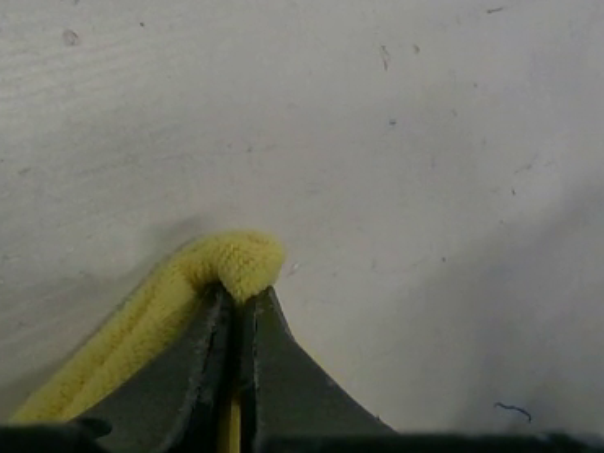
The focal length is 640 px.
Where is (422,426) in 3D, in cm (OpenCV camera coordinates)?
(3.7, 6.2, 20.2)

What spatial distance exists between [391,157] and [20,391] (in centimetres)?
12.0

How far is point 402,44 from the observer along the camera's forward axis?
19.7cm

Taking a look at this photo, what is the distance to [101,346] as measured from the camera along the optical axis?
13.5cm

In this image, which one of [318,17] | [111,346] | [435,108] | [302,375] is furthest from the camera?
[435,108]

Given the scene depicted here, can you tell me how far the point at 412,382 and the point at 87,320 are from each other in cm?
10.6

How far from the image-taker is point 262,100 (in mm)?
164

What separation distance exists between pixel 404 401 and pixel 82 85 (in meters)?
0.131

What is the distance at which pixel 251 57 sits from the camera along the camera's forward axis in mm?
162

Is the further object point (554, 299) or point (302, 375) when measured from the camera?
point (554, 299)

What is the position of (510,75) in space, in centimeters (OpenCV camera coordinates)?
(7.6, -5.5, 23.3)

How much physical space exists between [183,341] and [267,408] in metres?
0.031

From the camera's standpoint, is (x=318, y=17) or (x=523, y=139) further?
(x=523, y=139)

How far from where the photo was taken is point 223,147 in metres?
0.157

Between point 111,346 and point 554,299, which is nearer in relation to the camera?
point 111,346

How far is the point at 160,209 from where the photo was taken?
0.146 meters

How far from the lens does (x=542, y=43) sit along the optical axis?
0.811ft

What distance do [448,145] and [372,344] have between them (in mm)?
71

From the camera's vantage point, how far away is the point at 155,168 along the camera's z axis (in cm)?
14.5

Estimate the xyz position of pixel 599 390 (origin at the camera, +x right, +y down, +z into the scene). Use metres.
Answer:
(0.124, 0.068, 0.271)

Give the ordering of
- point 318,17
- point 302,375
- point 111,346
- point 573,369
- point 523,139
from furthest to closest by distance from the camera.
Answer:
point 573,369, point 523,139, point 318,17, point 111,346, point 302,375

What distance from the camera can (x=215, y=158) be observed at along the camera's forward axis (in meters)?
0.155

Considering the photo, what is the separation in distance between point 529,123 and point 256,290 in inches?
5.86
